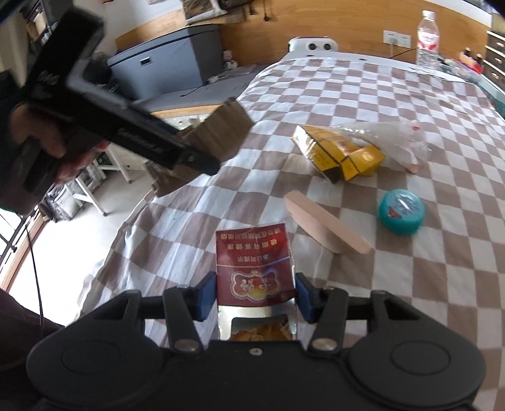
[request] Would the teal round lid have to move rightward in the image to sit directly above or below the red snack packet at x=253, y=259?
[reply] no
[request] Wiping the photo from its right edge toward its left edge, which gets reached sooner, the teal round lid or the red snack packet at x=253, y=259?
[reply] the teal round lid
[request] Which of the teal round lid or the red snack packet at x=253, y=259 could the wrist camera touch with a longer straight move?
[reply] the teal round lid
